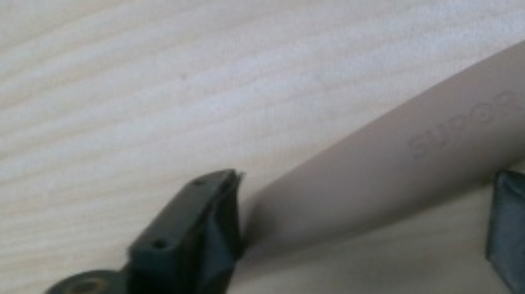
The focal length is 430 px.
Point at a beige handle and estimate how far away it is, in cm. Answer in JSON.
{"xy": [488, 116], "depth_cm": 10.8}
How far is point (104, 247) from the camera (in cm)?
17.0
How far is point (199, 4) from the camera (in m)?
0.143
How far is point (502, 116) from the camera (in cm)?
10.7
